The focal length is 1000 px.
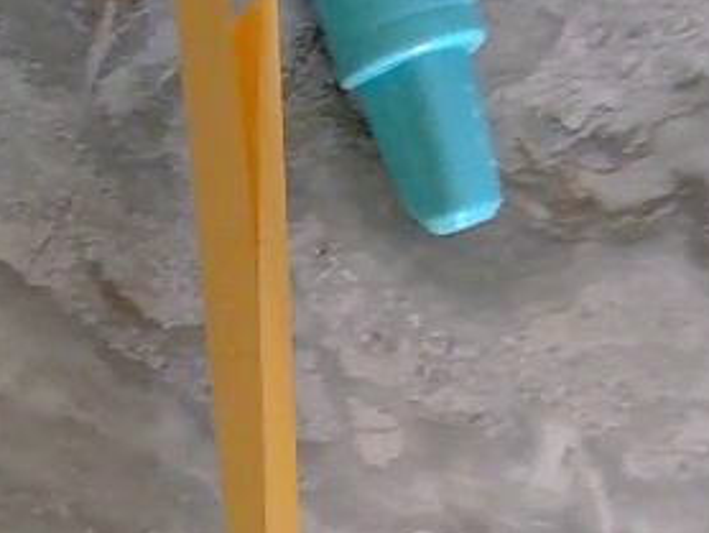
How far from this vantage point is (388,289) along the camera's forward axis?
23.0 centimetres

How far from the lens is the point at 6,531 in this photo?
0.189 meters

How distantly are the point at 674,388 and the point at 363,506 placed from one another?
0.089 meters

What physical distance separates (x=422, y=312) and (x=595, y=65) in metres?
0.080

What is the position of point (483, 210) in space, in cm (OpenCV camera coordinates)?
(2.7, -1.1, 21.8)

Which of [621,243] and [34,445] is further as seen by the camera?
[621,243]

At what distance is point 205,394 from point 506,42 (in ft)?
0.374

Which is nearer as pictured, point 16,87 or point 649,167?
point 16,87

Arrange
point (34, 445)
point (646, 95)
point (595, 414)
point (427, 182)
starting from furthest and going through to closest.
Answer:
point (646, 95)
point (595, 414)
point (427, 182)
point (34, 445)

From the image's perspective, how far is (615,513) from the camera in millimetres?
244

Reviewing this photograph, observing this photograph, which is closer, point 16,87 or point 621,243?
point 16,87

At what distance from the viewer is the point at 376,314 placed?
0.748ft

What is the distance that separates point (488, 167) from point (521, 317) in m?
0.043

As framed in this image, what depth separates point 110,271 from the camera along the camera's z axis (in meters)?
0.206

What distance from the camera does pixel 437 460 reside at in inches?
8.98

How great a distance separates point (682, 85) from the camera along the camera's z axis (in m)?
0.272

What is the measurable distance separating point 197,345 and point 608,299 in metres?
0.105

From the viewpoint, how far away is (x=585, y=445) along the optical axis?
0.244 m

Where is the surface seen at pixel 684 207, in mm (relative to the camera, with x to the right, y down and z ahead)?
(84, -14, 266)

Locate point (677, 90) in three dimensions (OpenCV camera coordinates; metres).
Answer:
(0.082, -0.044, 0.271)

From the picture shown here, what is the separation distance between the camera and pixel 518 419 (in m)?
0.238

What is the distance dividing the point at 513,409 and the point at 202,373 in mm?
76

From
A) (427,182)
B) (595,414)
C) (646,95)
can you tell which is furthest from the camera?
(646,95)
